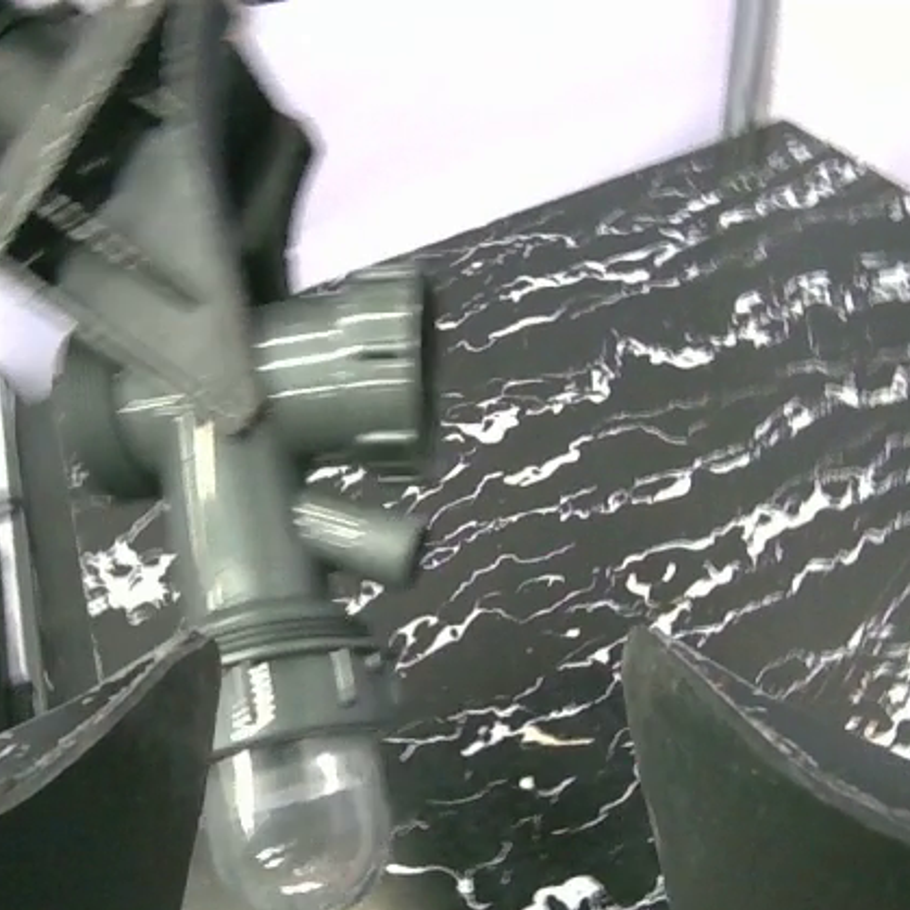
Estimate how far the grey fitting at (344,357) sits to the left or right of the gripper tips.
1.9 cm left
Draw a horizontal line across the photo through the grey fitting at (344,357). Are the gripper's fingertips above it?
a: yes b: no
b
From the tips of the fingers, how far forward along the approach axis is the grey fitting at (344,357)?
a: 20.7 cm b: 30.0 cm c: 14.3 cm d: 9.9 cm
d
